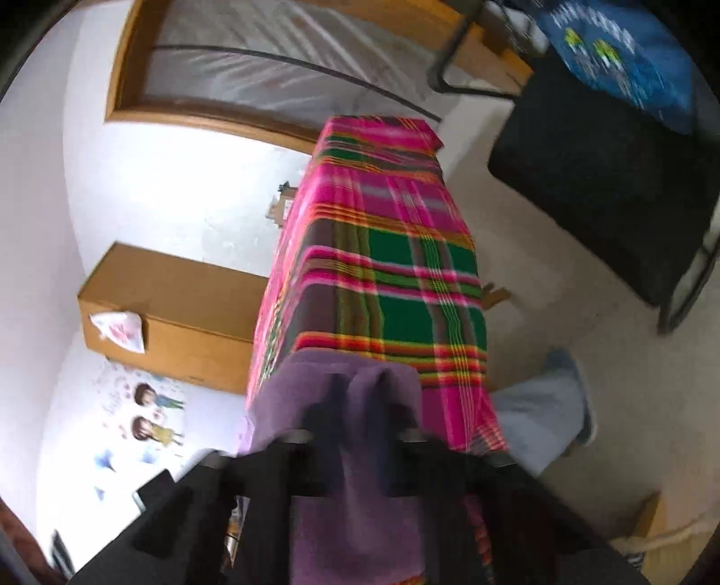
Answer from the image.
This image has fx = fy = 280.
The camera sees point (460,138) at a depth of one hundred twenty-four centimetres.
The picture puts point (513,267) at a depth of eighty-four centimetres.
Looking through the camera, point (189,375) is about one hundred fifty-five centimetres away.
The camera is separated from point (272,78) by one hundred twelve centimetres.
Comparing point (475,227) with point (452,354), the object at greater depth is point (475,227).
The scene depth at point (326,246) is twenty-one centimetres.
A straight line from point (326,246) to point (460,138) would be one hundred forty-seven centimetres long.
